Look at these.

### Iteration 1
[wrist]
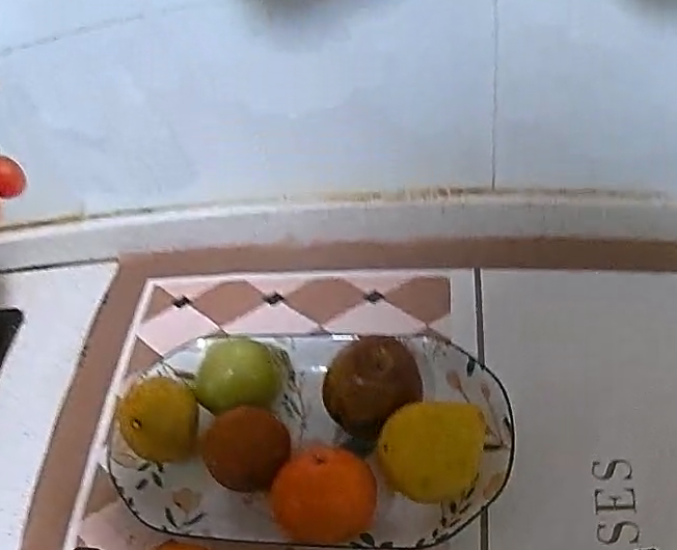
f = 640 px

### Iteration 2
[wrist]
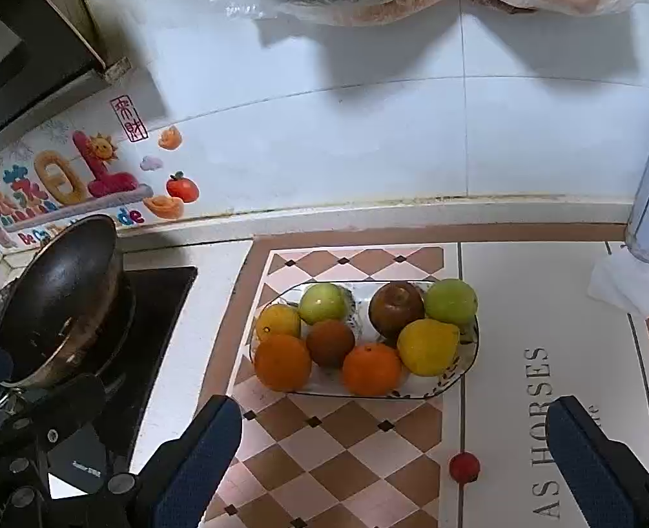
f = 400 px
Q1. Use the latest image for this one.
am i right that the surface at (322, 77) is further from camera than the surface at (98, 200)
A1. Nope.

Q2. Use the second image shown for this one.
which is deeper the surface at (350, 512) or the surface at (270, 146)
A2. The surface at (270, 146).

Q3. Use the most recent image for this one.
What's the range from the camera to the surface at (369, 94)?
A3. 44.7 cm.

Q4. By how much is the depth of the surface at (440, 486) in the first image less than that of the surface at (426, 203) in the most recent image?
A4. 20.8 cm.

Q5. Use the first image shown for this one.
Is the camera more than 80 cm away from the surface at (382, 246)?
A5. Nope.

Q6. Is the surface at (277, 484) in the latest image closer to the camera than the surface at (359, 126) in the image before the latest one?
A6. Yep.

